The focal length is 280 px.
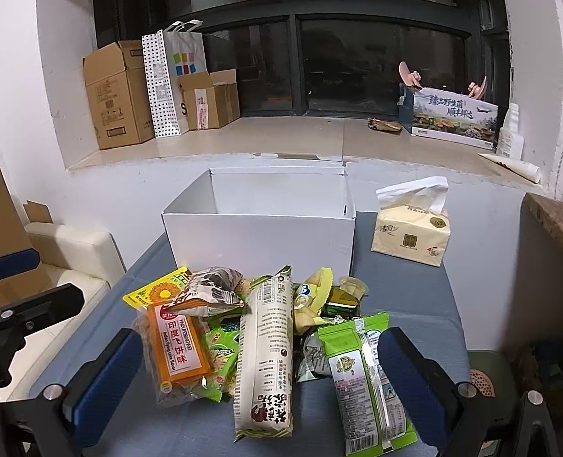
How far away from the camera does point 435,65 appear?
843 mm

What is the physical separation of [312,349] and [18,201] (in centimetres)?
152.6

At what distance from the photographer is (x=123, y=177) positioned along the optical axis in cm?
73.6

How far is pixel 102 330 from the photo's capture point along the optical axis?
0.350 metres

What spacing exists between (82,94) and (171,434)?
1114 millimetres

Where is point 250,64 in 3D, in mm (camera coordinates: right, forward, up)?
(-112, 1018, 679)

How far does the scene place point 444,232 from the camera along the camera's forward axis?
413mm

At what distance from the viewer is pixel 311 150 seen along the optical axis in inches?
24.59

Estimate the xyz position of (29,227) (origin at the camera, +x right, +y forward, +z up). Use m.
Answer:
(-1.174, 0.931, 0.033)

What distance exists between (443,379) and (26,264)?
28.4cm

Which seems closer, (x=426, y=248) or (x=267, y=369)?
(x=267, y=369)

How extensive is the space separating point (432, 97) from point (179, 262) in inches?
32.33

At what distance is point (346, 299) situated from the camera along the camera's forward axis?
340 mm

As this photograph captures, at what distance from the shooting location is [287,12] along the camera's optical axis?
840 millimetres

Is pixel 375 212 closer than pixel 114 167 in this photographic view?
Yes

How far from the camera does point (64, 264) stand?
2.978 feet

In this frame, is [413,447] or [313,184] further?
[313,184]
